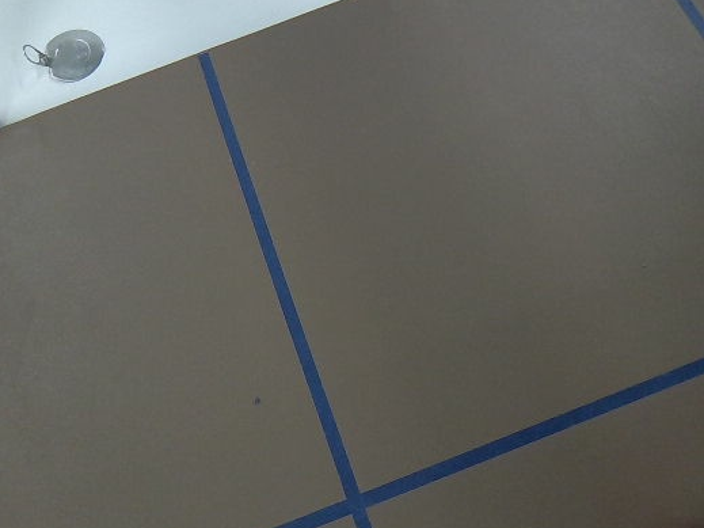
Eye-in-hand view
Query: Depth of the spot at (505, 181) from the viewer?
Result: 502mm
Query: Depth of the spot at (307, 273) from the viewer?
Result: 497mm
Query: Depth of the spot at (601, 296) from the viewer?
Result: 467mm
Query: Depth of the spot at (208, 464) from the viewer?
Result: 461mm
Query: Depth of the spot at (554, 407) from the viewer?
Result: 448mm
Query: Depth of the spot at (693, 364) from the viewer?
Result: 446mm
